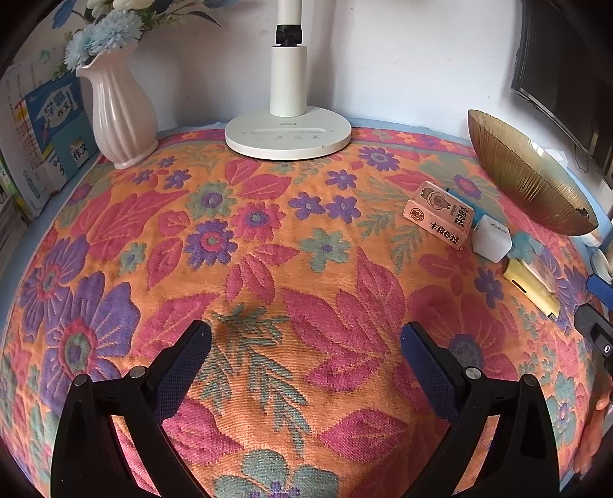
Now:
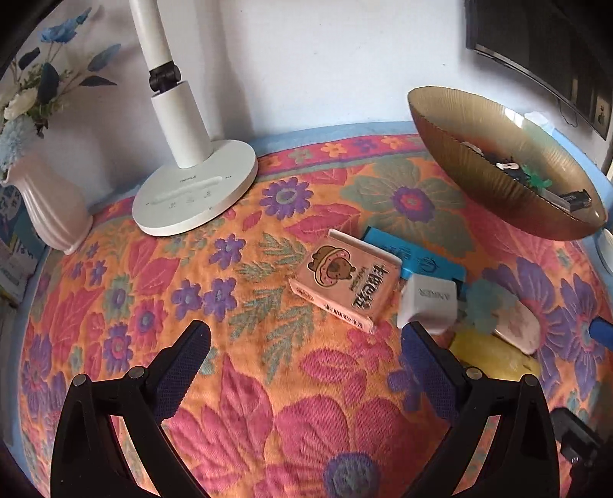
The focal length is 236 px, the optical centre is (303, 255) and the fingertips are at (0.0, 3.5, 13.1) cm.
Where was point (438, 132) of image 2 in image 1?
[494, 140]
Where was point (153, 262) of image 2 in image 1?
[258, 176]
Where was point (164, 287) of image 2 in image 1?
[277, 195]
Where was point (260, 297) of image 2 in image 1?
[378, 214]
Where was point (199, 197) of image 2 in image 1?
[306, 137]
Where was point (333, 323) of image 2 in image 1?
[434, 239]
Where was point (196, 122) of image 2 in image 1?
[303, 82]
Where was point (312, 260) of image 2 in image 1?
[422, 193]
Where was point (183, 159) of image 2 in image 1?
[281, 109]
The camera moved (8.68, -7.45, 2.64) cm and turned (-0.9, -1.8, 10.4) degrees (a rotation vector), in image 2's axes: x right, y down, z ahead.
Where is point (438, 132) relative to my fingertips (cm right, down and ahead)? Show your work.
In image 1: (494, 140)
Lens distortion: too large to triangulate
Depth by eye ≈ 13.9 cm
Right of the camera ≈ 10.2 cm
Down from the camera ≈ -9.3 cm
From the fingertips = (right, down, depth) - fingertips = (10.2, -9.3, 13.9) - (0.0, 3.5, 13.1) = (10.2, -12.8, 0.8) cm
Would closing now pinch that exact spot? no
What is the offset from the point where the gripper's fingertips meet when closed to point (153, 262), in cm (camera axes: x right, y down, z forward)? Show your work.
In image 1: (258, 176)
Lens distortion: too large to triangulate
Depth by eye ≈ 18.0 cm
Right of the camera ≈ -13.5 cm
Down from the camera ≈ 0.6 cm
From the fingertips = (right, down, depth) - fingertips = (-13.5, 0.6, 18.0) - (0.0, 3.5, 13.1) = (-13.5, -2.9, 4.9) cm
Would closing now pinch that exact spot? no
